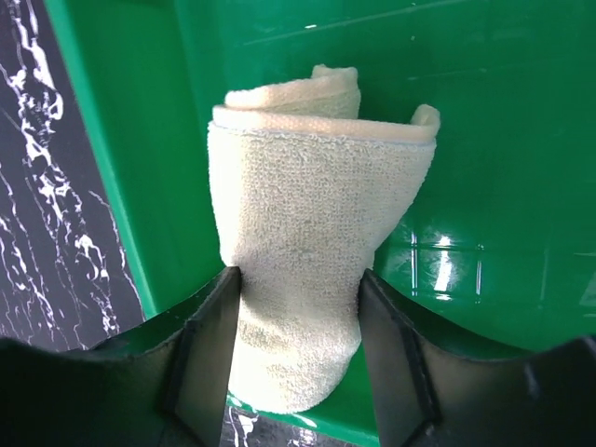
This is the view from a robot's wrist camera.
[request] Please say distance from gripper finger tip until the green tray near (494,244). Answer in m. Just the number.
[reply] 0.088
